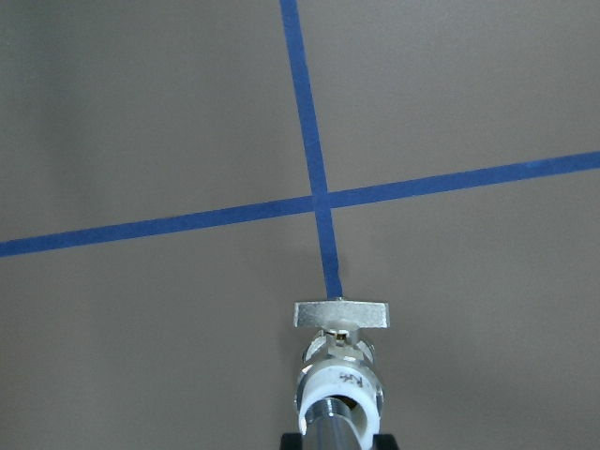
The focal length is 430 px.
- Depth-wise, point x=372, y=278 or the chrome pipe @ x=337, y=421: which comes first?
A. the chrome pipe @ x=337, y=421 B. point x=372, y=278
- A
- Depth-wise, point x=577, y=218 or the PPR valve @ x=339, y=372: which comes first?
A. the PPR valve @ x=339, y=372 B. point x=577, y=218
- A
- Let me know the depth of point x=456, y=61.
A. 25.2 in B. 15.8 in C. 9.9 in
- C
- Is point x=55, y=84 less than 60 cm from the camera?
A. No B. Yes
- B
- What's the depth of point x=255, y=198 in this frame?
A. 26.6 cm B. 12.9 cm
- A
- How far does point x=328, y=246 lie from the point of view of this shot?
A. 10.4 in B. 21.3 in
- A
